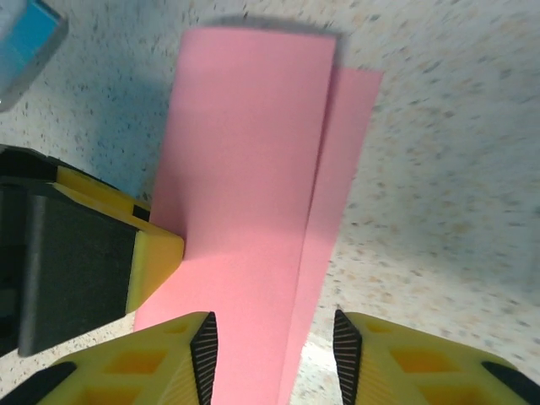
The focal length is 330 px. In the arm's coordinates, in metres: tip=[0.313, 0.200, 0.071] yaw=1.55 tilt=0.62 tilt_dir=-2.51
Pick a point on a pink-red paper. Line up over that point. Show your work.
Pink-red paper: pixel (267, 126)
Going straight down, the gripper lands at: (331, 283)
Error right in the picture ≈ -0.029 m
Error up in the picture ≈ 0.074 m
Picture right, in the arm's axes = (cos(yaw), sin(yaw)) = (cos(1.55), sin(1.55)) = (0.021, 1.000)
Picture up, in the arm's axes = (-sin(yaw), cos(yaw)) = (-1.000, 0.021)
Move = error right × picture right + error up × picture up = -0.029 × (0.021, 1.000) + 0.074 × (-1.000, 0.021) = (-0.075, -0.027) m
Goal = tip + move = (0.313, 0.200) + (-0.075, -0.027) = (0.238, 0.173) m
Distance to move = √((-0.075)² + (-0.027)²) = 0.080 m
Lined up before moving (within 0.02 m)? 0.080 ≥ 0.02, so no
